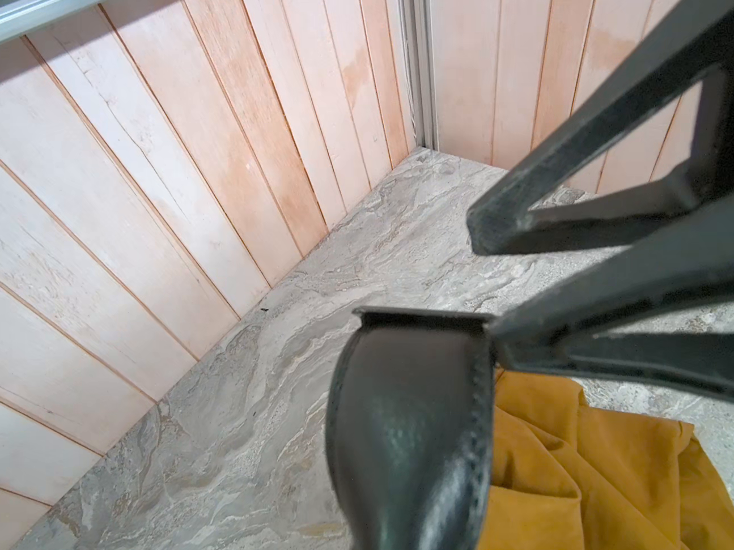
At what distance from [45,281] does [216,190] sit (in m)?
0.185

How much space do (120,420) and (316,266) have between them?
30.7 centimetres

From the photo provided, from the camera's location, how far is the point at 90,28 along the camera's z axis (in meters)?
0.358

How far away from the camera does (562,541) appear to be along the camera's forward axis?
9.97 inches

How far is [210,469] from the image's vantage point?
16.88 inches

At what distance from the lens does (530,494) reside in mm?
268

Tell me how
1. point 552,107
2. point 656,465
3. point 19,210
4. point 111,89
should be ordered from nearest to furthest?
point 656,465 < point 19,210 < point 111,89 < point 552,107

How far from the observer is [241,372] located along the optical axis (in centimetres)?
50.3

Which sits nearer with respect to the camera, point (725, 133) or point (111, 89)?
point (725, 133)

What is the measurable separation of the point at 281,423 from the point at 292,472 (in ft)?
0.186

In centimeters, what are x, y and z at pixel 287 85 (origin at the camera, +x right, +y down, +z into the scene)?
(-9.7, -22.0, 50.9)

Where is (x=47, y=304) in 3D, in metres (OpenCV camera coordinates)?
(-0.300, 0.028, 0.386)

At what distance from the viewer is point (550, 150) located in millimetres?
86

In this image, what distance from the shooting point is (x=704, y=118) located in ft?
0.266

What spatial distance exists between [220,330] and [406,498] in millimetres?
525

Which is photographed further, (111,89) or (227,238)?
(227,238)

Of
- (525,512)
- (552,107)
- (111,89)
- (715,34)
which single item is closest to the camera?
(715,34)

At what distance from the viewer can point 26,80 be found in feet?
1.106

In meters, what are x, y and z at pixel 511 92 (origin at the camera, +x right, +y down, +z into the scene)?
(0.232, -0.270, 0.611)

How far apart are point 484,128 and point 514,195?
0.644 meters

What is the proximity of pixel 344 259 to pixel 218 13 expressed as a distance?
0.307 metres

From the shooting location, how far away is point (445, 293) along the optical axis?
1.688 ft

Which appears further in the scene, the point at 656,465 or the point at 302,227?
the point at 302,227
